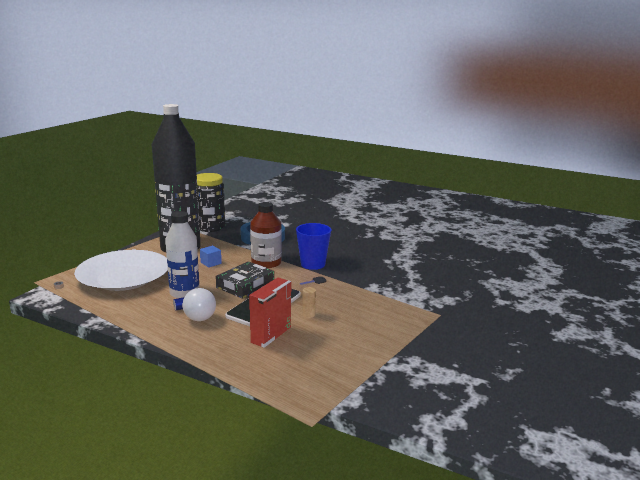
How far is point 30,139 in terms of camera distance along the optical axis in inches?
222.71

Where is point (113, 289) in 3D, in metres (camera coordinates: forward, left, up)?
(1.128, 0.386, -0.092)

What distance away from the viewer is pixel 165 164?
1.230m

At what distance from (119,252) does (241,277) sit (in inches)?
11.46

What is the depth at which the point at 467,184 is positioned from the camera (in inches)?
182.28

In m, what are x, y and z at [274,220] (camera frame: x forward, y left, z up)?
(1.227, 0.092, 0.040)

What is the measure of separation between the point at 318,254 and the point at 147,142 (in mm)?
4795

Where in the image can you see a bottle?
(181, 256)

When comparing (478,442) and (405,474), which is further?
(405,474)

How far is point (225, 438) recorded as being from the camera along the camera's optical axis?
194.8 centimetres

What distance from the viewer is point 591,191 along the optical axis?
453.5 centimetres

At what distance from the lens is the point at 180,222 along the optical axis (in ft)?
3.536

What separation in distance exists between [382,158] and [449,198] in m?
3.645

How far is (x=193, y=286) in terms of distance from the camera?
1122mm

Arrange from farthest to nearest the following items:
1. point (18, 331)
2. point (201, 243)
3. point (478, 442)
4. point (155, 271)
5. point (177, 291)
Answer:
point (18, 331) → point (201, 243) → point (155, 271) → point (177, 291) → point (478, 442)

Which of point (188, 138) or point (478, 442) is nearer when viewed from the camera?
point (478, 442)

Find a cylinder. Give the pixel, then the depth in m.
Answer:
(309, 302), 1.052 m

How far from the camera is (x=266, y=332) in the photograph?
966mm

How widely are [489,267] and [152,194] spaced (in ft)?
10.980
